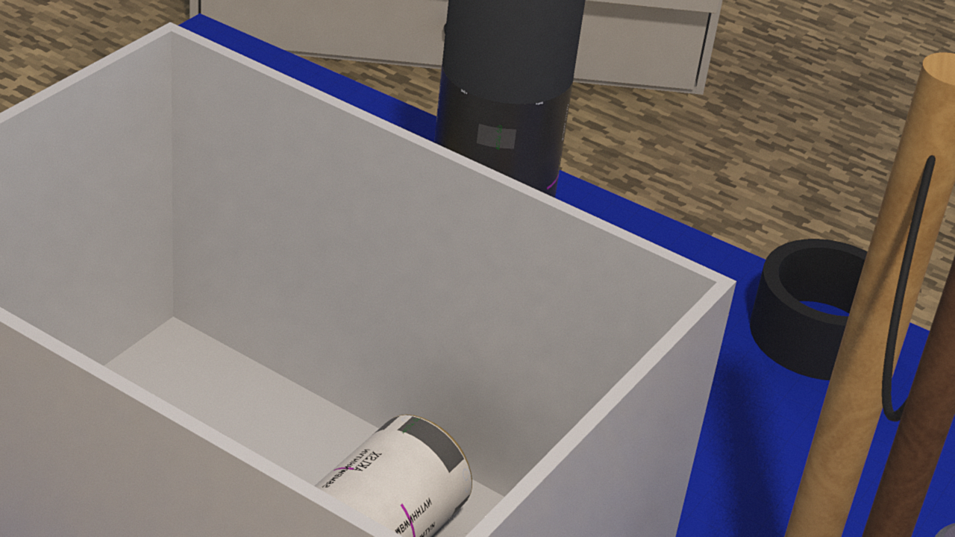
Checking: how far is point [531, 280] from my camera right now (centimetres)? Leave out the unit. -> 96.3
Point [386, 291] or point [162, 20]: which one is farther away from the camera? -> point [162, 20]
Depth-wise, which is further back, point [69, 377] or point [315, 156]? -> point [315, 156]
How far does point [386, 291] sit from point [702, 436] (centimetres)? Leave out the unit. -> 23.8
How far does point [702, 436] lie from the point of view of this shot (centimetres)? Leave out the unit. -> 112.7
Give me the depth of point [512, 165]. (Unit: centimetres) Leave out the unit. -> 116.0
